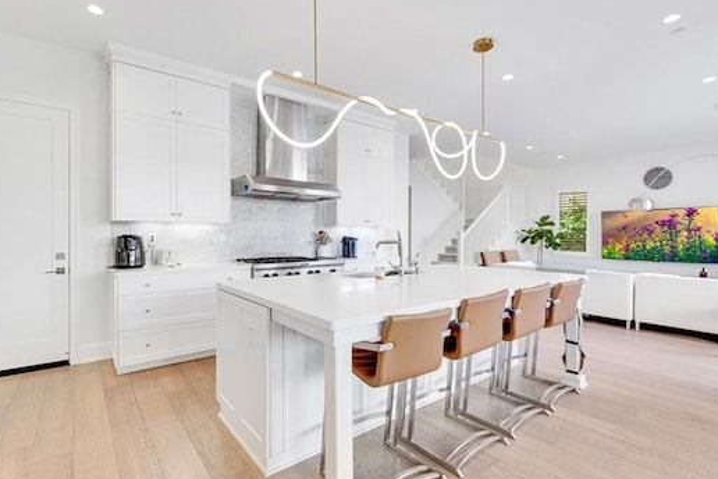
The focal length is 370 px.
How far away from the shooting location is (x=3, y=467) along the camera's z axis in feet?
6.20

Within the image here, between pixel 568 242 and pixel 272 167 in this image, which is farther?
pixel 568 242

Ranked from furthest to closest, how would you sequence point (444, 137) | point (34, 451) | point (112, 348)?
1. point (444, 137)
2. point (112, 348)
3. point (34, 451)

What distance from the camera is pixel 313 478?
74.1 inches

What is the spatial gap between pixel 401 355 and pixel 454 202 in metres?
7.30

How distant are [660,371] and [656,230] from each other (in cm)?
529

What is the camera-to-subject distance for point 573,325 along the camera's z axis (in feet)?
10.1

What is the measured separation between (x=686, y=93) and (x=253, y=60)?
4921mm

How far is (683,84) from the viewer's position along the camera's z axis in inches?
164

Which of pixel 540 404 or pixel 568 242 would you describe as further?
pixel 568 242

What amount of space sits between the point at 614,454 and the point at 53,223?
4525 mm

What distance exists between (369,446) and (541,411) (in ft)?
4.23

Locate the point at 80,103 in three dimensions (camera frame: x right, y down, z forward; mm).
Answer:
(-2606, -1267, 3382)

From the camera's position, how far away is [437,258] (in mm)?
8097

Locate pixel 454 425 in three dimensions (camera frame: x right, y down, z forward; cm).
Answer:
(61, 120, 244)

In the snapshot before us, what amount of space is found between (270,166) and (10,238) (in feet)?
8.03

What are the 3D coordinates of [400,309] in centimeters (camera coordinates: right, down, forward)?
(18, 32, 169)

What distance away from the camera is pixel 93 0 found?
2.59 meters

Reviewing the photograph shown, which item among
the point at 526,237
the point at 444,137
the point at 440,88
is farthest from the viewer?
the point at 526,237

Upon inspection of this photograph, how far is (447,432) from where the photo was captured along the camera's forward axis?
235 centimetres

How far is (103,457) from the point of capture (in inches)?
78.7

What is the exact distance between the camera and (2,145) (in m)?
3.03

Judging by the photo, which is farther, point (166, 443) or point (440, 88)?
point (440, 88)
